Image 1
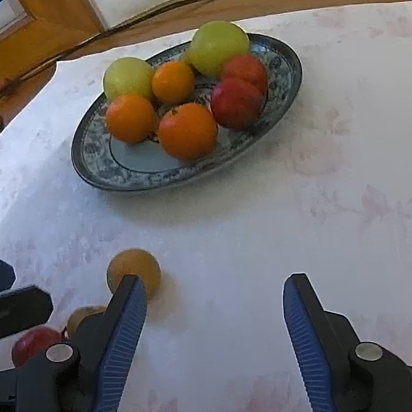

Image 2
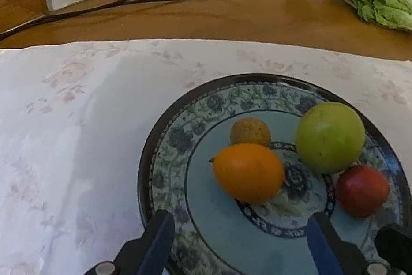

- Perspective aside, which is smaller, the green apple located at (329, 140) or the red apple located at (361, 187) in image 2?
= red apple
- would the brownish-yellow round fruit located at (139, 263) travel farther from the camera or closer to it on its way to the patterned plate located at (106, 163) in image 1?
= farther
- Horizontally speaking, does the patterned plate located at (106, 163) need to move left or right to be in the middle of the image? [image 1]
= right
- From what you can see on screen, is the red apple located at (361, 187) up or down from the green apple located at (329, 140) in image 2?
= down
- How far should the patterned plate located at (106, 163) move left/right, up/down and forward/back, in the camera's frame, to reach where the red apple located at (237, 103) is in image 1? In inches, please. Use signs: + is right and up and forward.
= 3.5, 1.2, -1.6
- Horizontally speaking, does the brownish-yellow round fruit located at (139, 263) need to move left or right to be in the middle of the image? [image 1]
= right
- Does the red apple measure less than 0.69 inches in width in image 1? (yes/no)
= no
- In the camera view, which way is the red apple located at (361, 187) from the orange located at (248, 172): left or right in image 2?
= right
